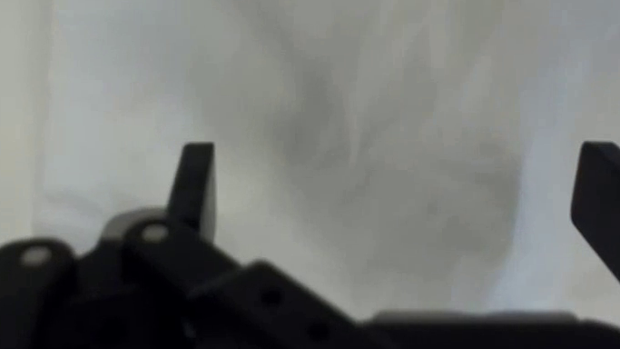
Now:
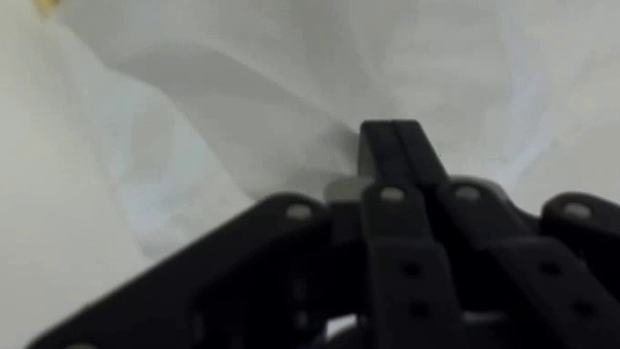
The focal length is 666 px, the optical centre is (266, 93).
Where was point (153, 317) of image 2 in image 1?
on the gripper
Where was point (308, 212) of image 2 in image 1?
on the gripper
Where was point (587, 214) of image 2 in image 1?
on the gripper
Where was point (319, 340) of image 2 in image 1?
on the gripper
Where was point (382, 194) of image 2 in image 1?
on the gripper
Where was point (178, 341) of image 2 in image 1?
on the gripper
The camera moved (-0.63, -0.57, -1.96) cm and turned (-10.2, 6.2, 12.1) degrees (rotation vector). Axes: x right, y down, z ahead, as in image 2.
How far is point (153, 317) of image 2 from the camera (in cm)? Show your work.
In image 1: it moves with the camera, so can't triangulate
Depth ≈ 9.4 cm
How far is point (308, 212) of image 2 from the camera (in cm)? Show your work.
In image 1: it moves with the camera, so can't triangulate
Depth ≈ 12.0 cm
